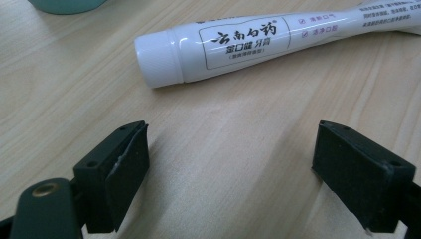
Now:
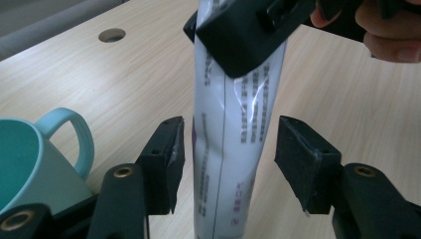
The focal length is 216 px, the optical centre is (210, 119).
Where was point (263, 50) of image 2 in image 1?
moved
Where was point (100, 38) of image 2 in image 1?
out of view
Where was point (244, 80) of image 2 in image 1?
moved
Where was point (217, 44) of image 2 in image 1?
moved
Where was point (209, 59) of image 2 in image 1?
moved
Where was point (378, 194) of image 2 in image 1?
on the gripper
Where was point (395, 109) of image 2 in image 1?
out of view
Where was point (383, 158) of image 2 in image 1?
out of view
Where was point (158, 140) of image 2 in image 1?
on the gripper
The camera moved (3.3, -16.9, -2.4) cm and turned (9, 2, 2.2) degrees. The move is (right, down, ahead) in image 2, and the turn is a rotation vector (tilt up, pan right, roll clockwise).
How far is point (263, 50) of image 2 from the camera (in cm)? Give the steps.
Match in image 1: it moved, so can't triangulate
Estimated depth: about 7.7 cm
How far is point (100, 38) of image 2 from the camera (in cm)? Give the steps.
Match in image 1: out of view, so can't triangulate
Estimated depth: about 40.3 cm
